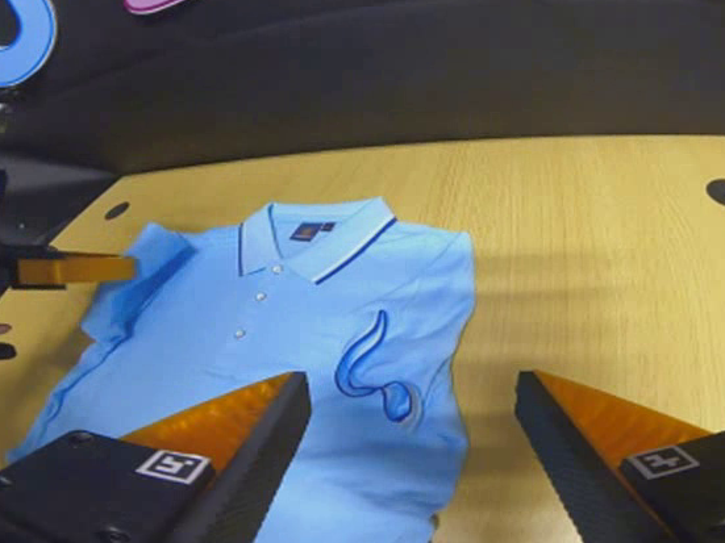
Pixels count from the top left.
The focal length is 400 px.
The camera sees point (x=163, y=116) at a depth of 49.1 centimetres.
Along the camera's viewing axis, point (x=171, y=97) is 45.1 centimetres out.
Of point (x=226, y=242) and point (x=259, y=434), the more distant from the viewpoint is point (x=226, y=242).
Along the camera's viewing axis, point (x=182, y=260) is 43.4 centimetres out.
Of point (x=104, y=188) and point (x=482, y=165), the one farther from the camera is point (x=104, y=188).
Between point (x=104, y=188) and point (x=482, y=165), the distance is 68.1 centimetres.
